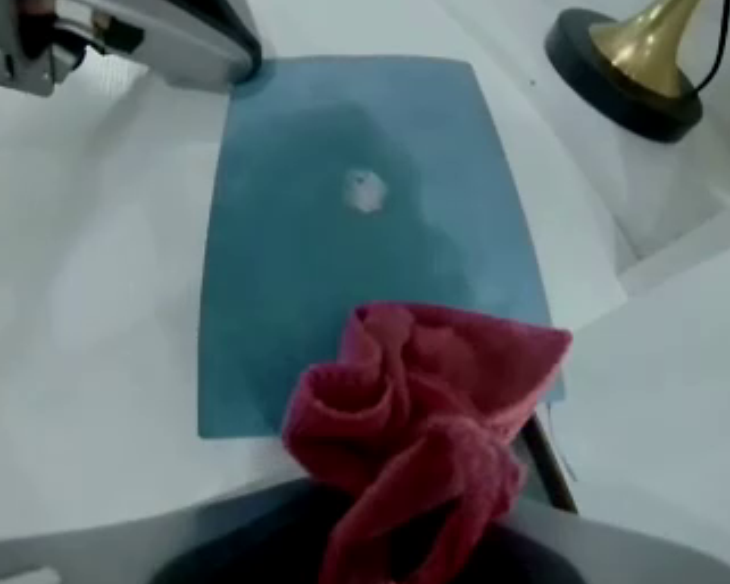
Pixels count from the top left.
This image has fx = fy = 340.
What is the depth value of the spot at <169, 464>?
Depth: 12.0 cm.
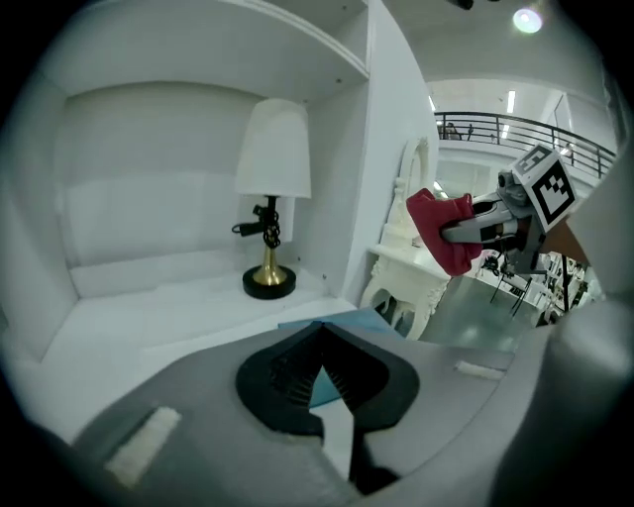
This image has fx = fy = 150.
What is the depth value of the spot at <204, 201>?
Depth: 30.9 cm.
